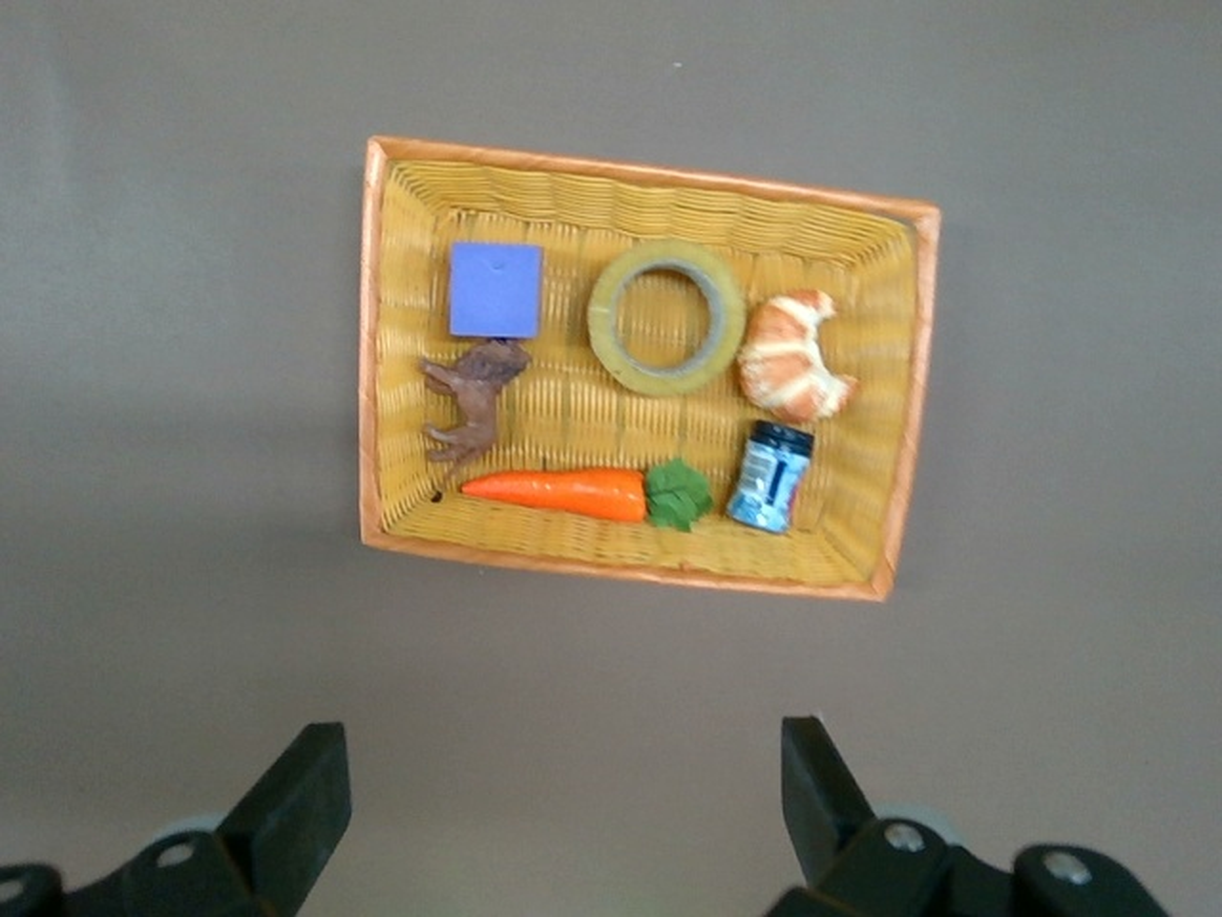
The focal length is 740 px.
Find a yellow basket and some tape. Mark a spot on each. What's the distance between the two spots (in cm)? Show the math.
Yellow basket: at (434, 195), depth ≈ 52.2 cm
Tape: at (690, 258), depth ≈ 53.0 cm
Offset in the image plane ≈ 18.7 cm
Depth offset = 53.0 − 52.2 = 0.8 cm
Straight-line distance = √(offset in the image plane² + depth offset²) = √(18.7² + 0.8²) = 18.7 cm
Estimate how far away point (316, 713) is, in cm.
60.2
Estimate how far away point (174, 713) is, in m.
0.599
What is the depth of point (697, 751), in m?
0.617
